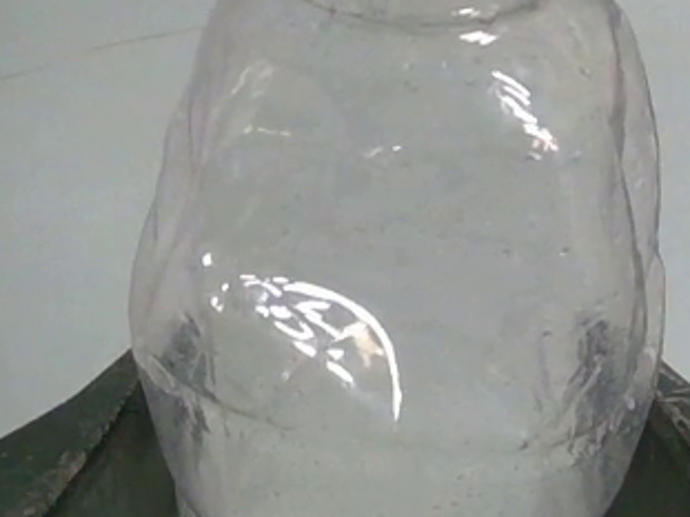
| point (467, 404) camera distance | 90 millimetres |
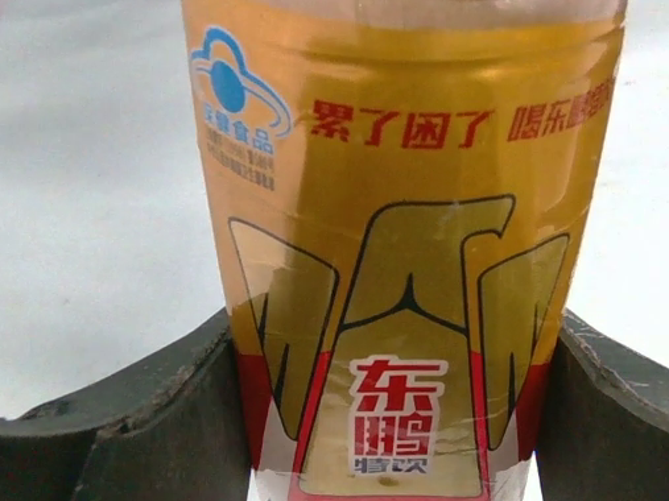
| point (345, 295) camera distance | 82 millimetres |
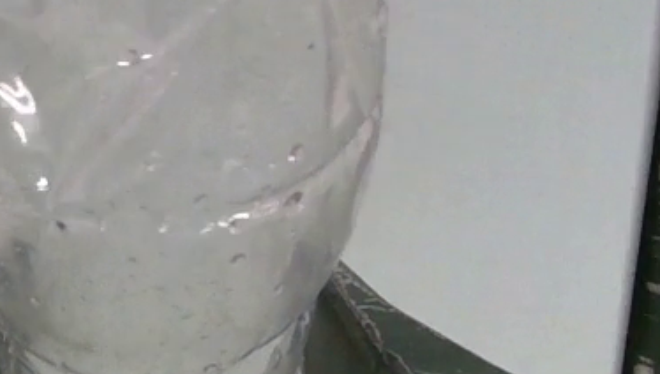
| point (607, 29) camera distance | 316 millimetres |
